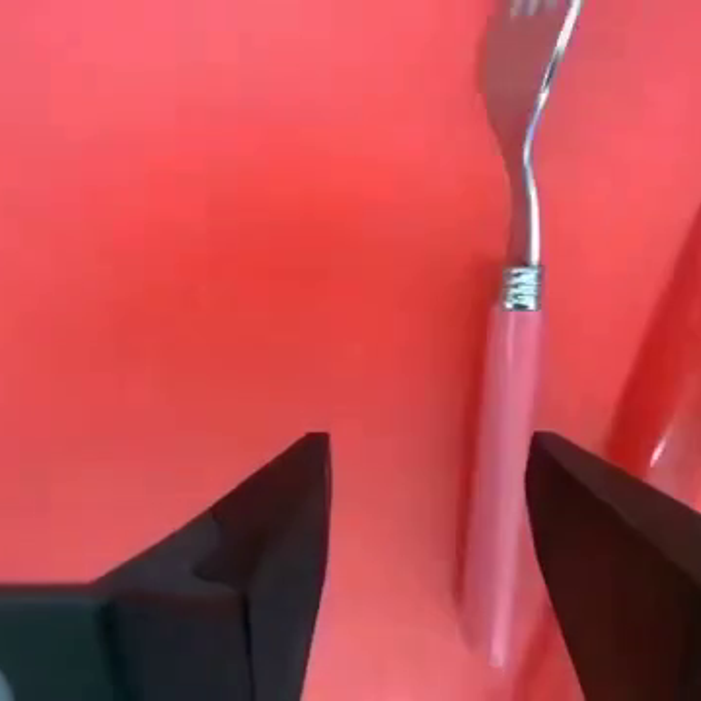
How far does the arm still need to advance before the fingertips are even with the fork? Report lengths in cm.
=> about 4.6 cm
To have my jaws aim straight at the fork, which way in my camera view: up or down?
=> up
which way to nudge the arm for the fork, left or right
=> right
